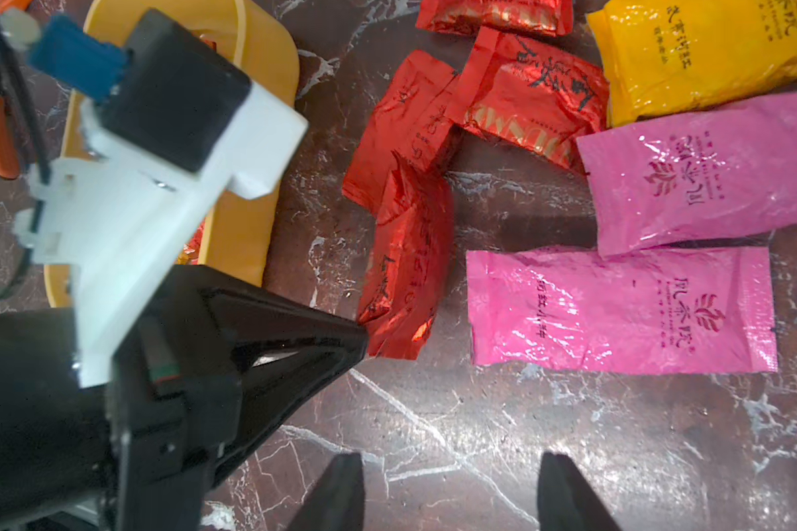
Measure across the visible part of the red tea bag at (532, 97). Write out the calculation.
True span ≈ 5.1 cm
Opposite edges: (515, 143), (552, 46)
Apparent span = √((552 − 515)² + (143 − 46)²) = 104 px
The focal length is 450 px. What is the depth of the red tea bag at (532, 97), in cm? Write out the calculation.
Depth = focal length × true span ÷ apparent span = 450 × 5.1 ÷ 104 = 22.1 cm
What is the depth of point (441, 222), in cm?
23.0
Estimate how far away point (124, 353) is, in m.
0.12
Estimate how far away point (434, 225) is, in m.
0.22
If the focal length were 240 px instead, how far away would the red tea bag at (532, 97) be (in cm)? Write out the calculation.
Depth = focal length × true span ÷ apparent span = 240 × 5.1 ÷ 104 = 11.8 cm
